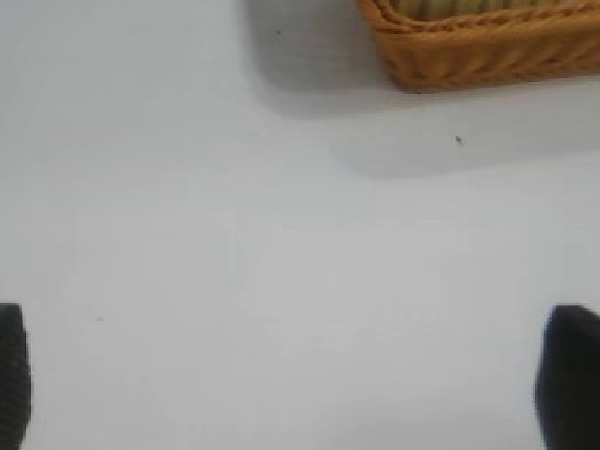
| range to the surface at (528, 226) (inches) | 15.6 |
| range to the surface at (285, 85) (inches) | 17.8 |
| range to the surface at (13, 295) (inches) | 14.9 |
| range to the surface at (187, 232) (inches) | 15.6 |
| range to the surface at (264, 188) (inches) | 16.2 |
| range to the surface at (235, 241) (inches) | 15.4 |
